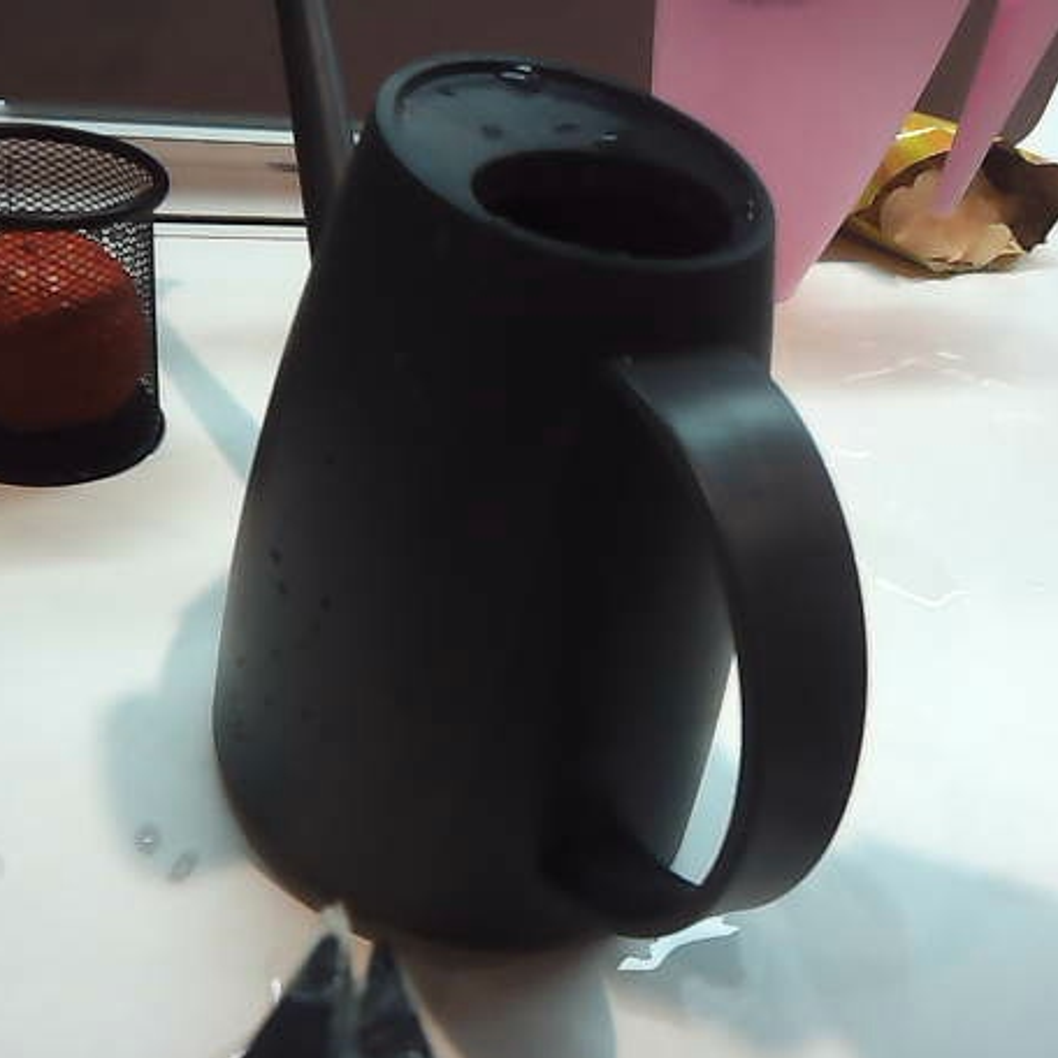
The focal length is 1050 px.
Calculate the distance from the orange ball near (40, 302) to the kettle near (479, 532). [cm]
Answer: 21.2 centimeters
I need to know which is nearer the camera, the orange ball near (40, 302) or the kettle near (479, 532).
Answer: the kettle
